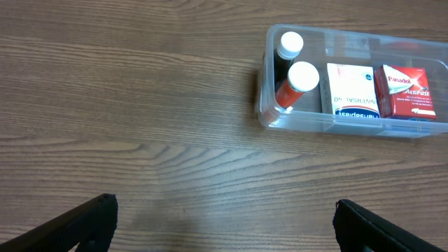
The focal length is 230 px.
The white cap located at (290, 47) measures 2.6 cm across.
The depth of the white cap located at (290, 47) is 28.3 cm.
Measured point to point, the red pack located at (403, 93) and the white cap located at (290, 47) are 20.4 cm apart.
